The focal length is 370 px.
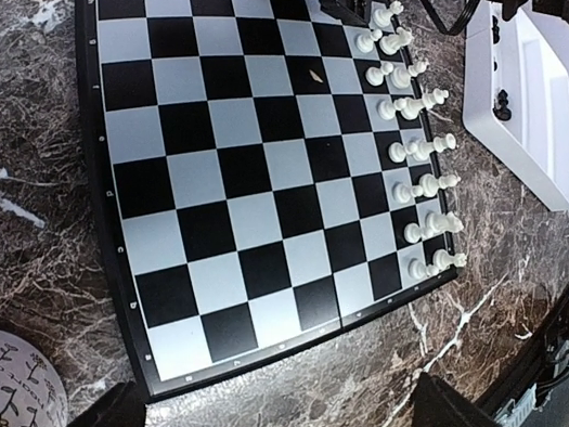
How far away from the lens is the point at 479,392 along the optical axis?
35.7cm

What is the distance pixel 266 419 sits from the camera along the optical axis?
23.8 cm

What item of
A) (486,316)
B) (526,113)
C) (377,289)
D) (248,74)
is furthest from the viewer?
(526,113)

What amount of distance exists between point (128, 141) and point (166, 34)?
0.078m

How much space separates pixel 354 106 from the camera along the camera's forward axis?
281mm

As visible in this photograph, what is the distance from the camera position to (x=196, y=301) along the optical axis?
21.3cm

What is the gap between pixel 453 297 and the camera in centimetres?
33.8

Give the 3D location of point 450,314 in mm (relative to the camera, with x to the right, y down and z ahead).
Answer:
(164, 100, 335)

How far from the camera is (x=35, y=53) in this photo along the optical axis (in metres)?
0.185

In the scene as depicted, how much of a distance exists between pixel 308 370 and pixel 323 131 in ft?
0.572

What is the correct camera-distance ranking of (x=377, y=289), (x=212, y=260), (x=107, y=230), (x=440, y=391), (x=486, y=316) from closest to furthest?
(x=440, y=391), (x=107, y=230), (x=212, y=260), (x=377, y=289), (x=486, y=316)

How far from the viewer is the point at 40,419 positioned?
11.3cm

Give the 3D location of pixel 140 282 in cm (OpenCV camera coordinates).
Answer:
(-8.2, 3.9, 19.9)

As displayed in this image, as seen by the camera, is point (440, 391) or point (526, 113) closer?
point (440, 391)

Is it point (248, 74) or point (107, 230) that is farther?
point (248, 74)

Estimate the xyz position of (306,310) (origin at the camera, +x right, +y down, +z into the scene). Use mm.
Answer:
(15, 66, 246)

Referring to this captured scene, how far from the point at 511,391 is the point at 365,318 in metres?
0.313

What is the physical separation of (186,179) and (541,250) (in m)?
0.491

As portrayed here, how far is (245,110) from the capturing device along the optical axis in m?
0.237

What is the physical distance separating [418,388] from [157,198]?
17.0 cm

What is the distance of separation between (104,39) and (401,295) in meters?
0.287

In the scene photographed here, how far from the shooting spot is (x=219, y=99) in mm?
229

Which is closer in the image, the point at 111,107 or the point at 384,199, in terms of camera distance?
the point at 111,107
